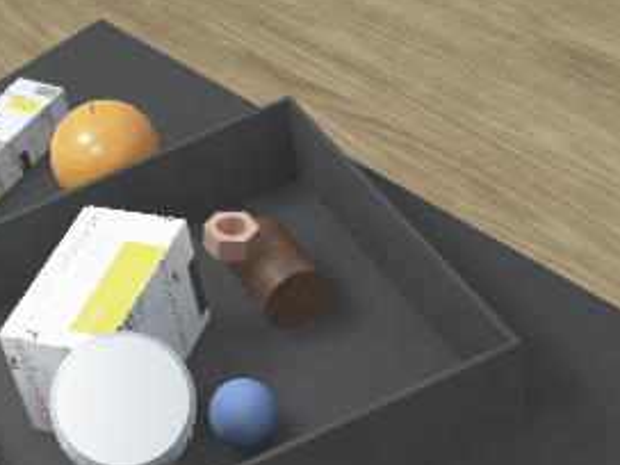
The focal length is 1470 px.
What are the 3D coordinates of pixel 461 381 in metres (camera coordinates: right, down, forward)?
(0.086, 0.086, 0.863)

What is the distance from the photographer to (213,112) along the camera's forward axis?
1206mm

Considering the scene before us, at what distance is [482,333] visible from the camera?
906mm

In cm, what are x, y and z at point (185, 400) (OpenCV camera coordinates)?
(-7.0, 9.6, 83.8)

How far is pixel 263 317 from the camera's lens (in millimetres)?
1014

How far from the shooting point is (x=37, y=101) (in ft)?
3.898

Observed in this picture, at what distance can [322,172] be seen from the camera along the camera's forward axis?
1.066 meters

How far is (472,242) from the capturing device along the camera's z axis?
104.7 cm

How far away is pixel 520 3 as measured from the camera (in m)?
2.353

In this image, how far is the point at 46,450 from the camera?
946 mm

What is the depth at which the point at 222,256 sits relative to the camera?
0.982m
